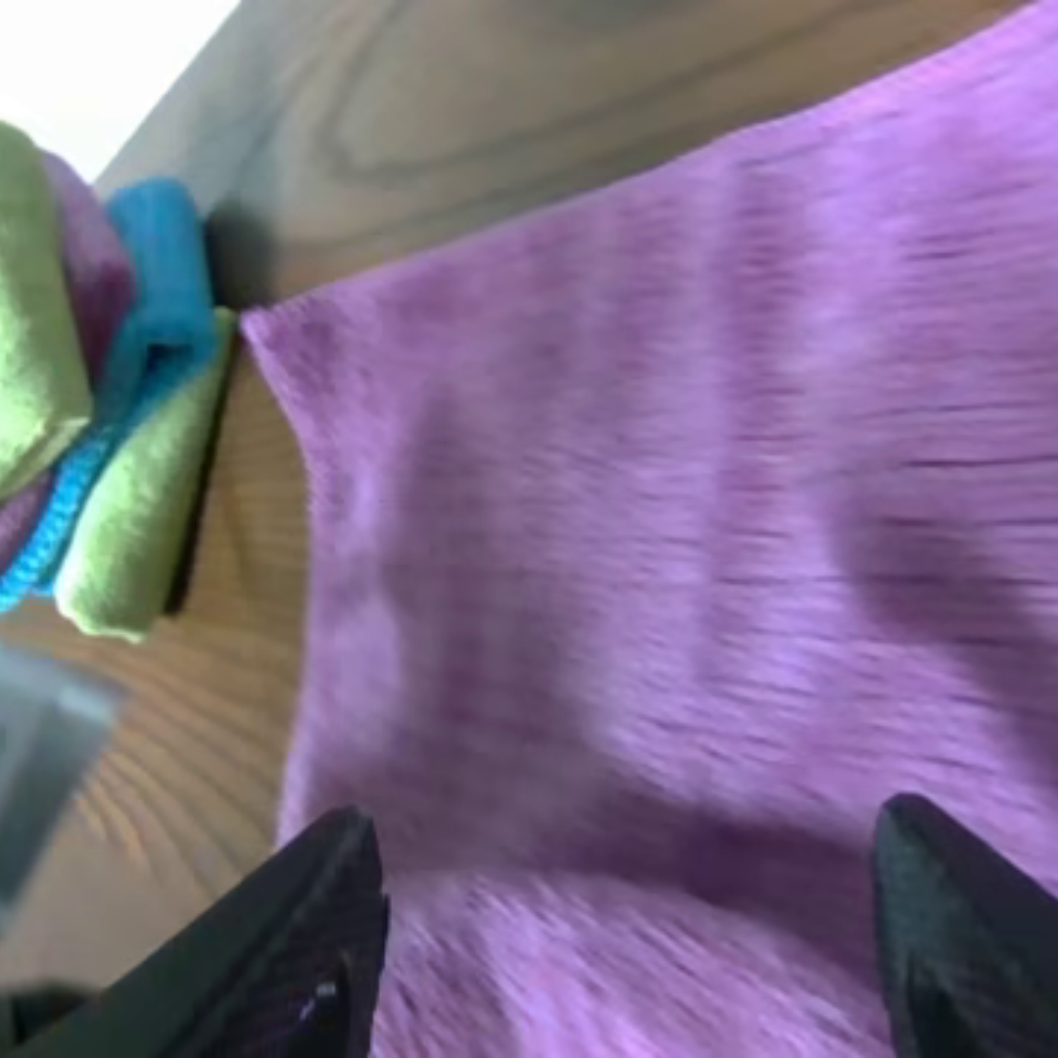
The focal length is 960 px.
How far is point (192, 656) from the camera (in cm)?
33.9
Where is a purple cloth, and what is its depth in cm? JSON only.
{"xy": [947, 456], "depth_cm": 12.8}
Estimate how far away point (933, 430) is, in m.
0.130
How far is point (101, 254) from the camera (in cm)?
31.7
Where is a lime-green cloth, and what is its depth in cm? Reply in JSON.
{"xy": [136, 515], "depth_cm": 33.5}
